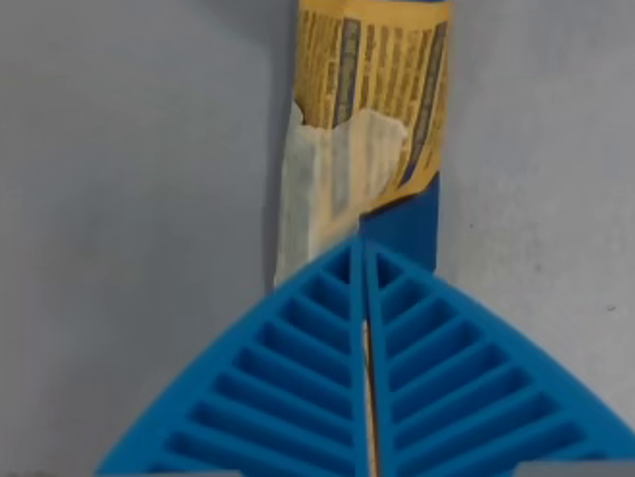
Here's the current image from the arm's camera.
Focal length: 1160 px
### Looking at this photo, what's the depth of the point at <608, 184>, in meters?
About 0.258 m.

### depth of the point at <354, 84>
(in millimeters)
The point at <354, 84> sits about 216 mm away.

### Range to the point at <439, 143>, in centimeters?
Approximately 23.9 cm.

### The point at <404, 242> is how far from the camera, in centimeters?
It's 24.3 cm away.

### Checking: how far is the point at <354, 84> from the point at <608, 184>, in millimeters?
Straight line: 74 mm.

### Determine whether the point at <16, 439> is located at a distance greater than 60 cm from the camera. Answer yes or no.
no

